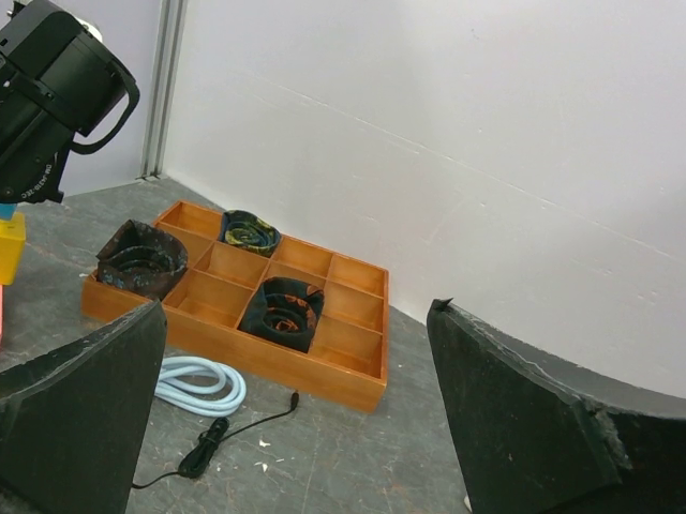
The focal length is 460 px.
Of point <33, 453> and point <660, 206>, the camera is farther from point <660, 206>.
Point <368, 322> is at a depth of 65.5 centimeters.
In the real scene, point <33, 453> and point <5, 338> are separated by 46.1 centimeters, point to point.
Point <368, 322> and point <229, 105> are 45.2 centimeters apart.
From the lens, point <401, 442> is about 49.9 centimeters away.
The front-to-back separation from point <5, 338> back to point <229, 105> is 36.9 centimeters.
